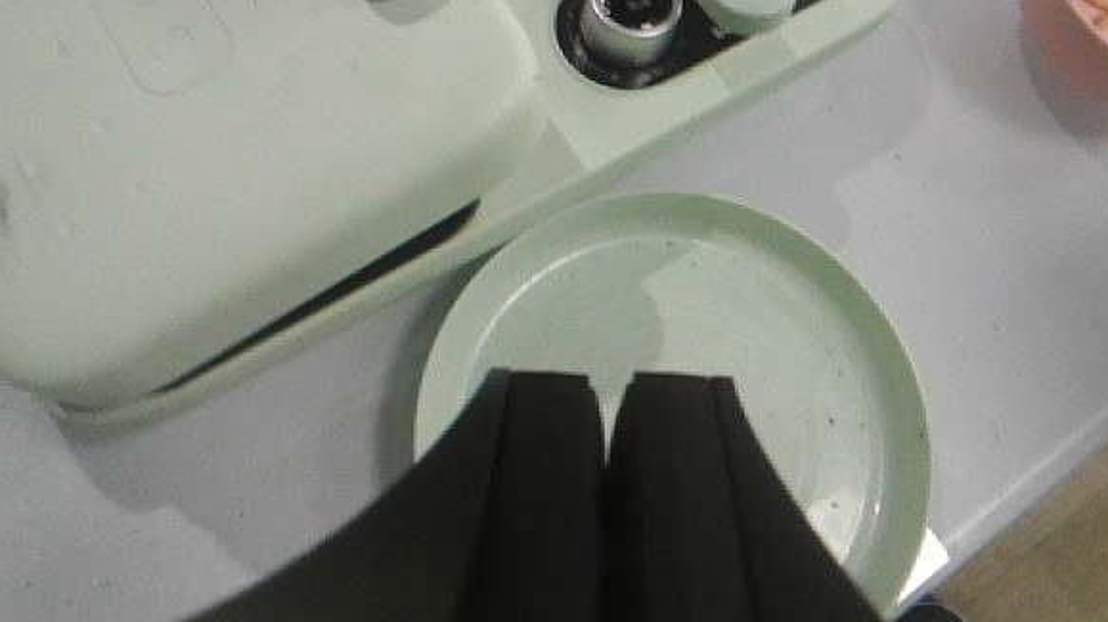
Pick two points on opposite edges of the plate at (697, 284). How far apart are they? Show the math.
Physical size: about 17.8 cm
Edge pixels: (466, 289), (929, 449)
Apparent size = sqrt((929 - 466)^2 + (449 - 289)^2) = 490 px
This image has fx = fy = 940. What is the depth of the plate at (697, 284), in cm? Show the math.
Depth = focal length * physical size / apparent size = 940 * 17.8 / 490 = 34.1 cm
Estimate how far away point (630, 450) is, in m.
0.10
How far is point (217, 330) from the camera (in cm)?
25.2
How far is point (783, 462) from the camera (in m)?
0.35
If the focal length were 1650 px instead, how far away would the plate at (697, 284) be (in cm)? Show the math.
Depth = focal length * physical size / apparent size = 1650 * 17.8 / 490 = 59.9 cm
